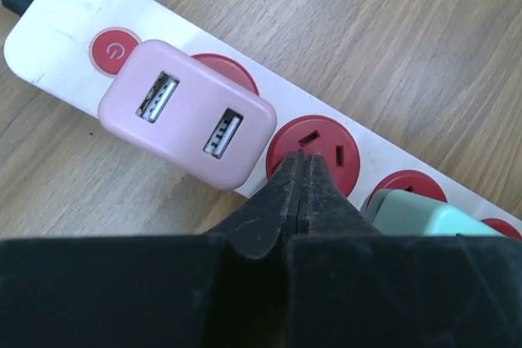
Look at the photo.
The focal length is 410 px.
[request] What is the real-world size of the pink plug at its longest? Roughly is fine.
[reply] 4 centimetres
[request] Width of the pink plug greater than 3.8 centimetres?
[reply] no
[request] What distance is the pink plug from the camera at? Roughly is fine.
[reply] 10 centimetres
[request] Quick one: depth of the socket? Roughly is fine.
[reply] 14 centimetres
